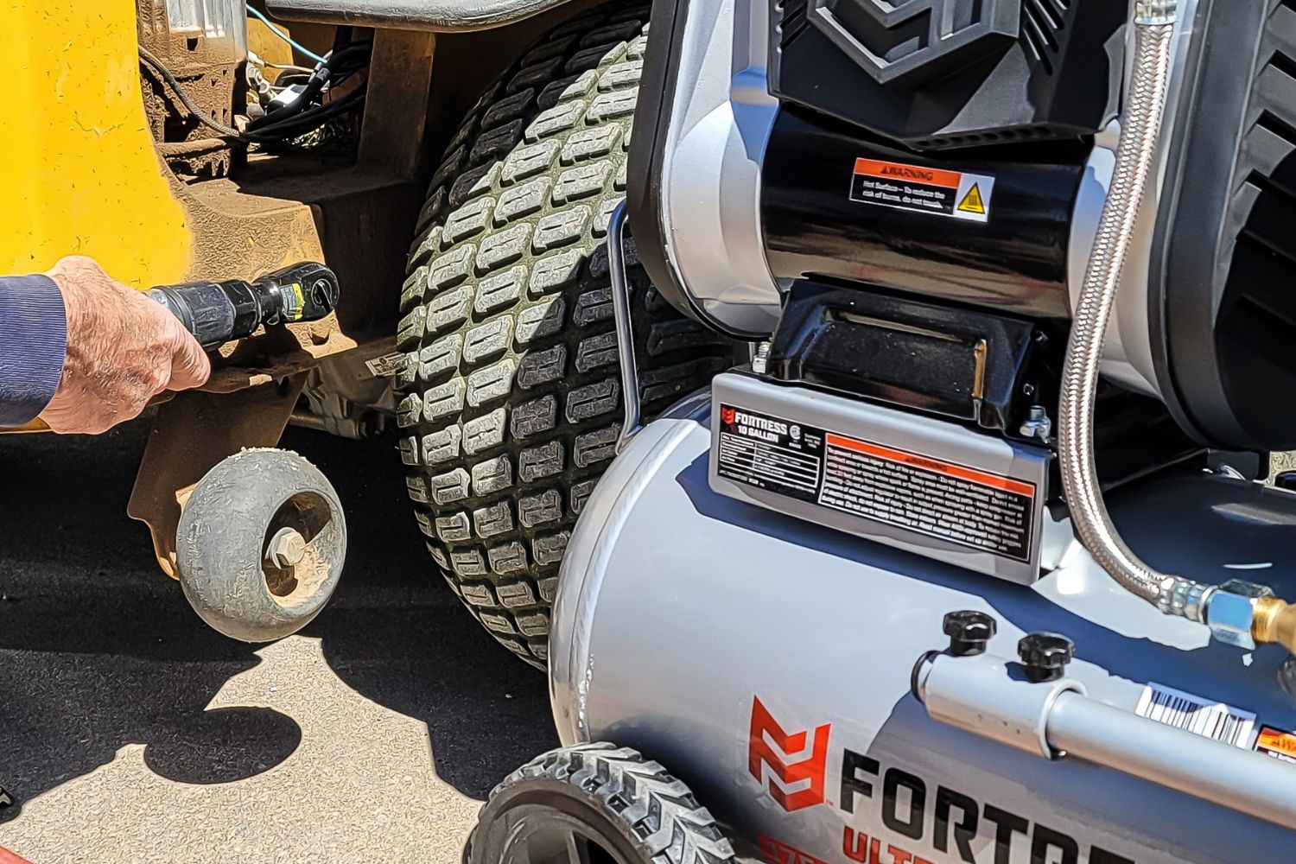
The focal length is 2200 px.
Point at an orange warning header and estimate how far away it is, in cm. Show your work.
Location: (932, 464)
Edges: (829, 438), (1033, 490)
Apparent size = √((1033 − 829)² + (490 − 438)²) = 211 px
Real size ≈ 10.9 cm
Distance from the camera = focal length × real size ÷ apparent size = 2200 × 10.9 ÷ 211 = 113.6 cm
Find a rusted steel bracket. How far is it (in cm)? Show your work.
Location: (201, 449)
Edges: (134, 517), (295, 375)
Apparent size = √((295 − 134)² + (517 − 375)²) = 215 px
Real size ≈ 15.5 cm
Distance from the camera = focal length × real size ÷ apparent size = 2200 × 15.5 ÷ 215 = 158.6 cm
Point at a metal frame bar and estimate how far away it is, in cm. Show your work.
Location: (624, 328)
Edges: (619, 204), (629, 441)
Apparent size = √((629 − 619)² + (441 − 204)²) = 237 px
Real size ≈ 14.6 cm
Distance from the camera = focal length × real size ÷ apparent size = 2200 × 14.6 ÷ 237 = 135.5 cm
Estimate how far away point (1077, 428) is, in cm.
105.9
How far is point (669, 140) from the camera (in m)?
1.221
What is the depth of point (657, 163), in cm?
122.7
